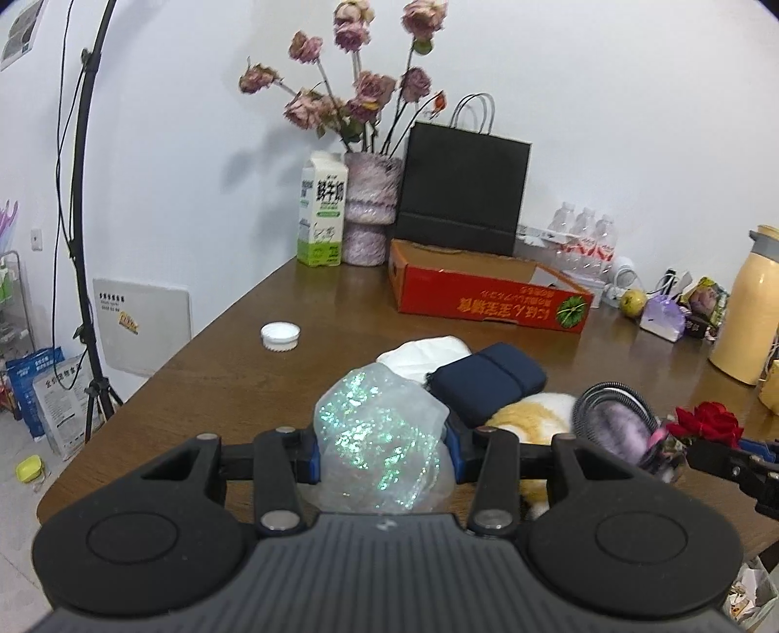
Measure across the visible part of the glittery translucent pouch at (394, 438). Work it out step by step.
Real size ≈ 4.1 cm
Edge pixels: (317, 437), (440, 439)
Size in the image = √((440 − 317)² + (439 − 437)²) = 123 px
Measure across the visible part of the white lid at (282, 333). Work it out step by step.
Real size ≈ 4.3 cm
Edge pixels: (260, 333), (299, 333)
Size in the image = 299 − 260 = 39 px
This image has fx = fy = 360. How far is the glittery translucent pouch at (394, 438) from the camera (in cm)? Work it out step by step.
Distance from the camera = focal length × real size ÷ size in the image = 360 × 4.1 ÷ 123 = 12.0 cm
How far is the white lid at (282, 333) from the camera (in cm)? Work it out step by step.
Distance from the camera = focal length × real size ÷ size in the image = 360 × 4.3 ÷ 39 = 39.7 cm
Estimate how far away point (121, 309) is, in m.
0.97
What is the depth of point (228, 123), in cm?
77.4
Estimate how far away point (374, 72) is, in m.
0.72
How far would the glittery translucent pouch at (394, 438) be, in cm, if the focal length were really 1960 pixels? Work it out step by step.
Distance from the camera = focal length × real size ÷ size in the image = 1960 × 4.1 ÷ 123 = 65.3 cm
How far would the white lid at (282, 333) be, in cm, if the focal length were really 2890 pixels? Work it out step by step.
Distance from the camera = focal length × real size ÷ size in the image = 2890 × 4.3 ÷ 39 = 318.6 cm
